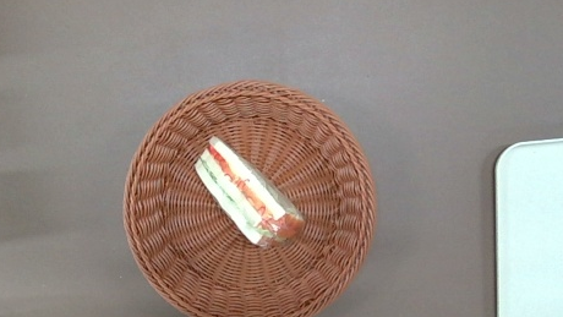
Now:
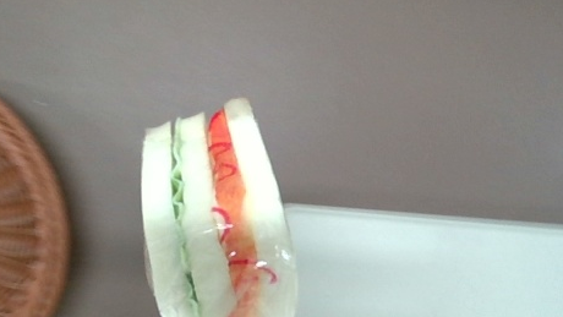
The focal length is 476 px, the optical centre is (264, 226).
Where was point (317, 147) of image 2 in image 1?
[530, 94]
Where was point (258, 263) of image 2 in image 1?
out of view
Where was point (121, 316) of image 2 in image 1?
[398, 248]
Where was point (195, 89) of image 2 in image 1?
[433, 68]
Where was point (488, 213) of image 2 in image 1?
out of view
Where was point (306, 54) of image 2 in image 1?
[514, 24]
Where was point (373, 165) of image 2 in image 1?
out of view
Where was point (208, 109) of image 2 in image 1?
[445, 81]
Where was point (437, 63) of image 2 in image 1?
out of view
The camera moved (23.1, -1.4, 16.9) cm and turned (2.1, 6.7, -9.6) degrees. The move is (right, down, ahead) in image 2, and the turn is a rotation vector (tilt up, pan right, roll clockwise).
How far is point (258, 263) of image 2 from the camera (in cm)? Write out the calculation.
Same point in image 1: out of view, so can't triangulate
Estimated depth ≈ 15.1 cm
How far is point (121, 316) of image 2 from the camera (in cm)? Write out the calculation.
Same point in image 1: (398, 248)
Lens distortion: small
Corrected for the turn = (398, 248) rotated by (-2.1, -6.7, 9.6) degrees = (333, 282)
Disparity in x = 333 - 121 = 212 px
Pixels from centre = 333 - 264 = 69 px
Depth = (focal length · move right - pixels from centre · move ahead) / disparity = (476 · 23.1 - 69 · 16.9) / 212 = (10995.6 - 1166.1) / 212 = 9829.5 / 212 = 46.4 cm
